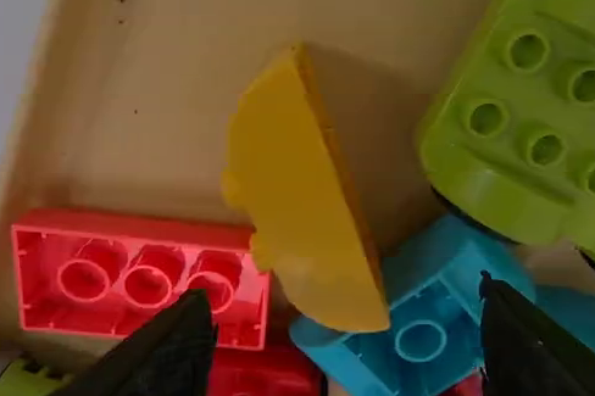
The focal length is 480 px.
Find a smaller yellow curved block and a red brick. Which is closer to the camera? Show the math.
Smaller yellow curved block: at (305, 206), depth: about 9.8 cm
Red brick: at (146, 267), depth: about 12.1 cm
Comparison: 9.8 < 12.1
Answer: smaller yellow curved block
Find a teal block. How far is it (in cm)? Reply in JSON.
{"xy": [433, 327], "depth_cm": 12.3}
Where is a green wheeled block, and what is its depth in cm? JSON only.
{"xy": [579, 107], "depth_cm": 10.2}
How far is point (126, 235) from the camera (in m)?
0.12
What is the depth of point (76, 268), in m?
0.12
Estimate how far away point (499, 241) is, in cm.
12.5
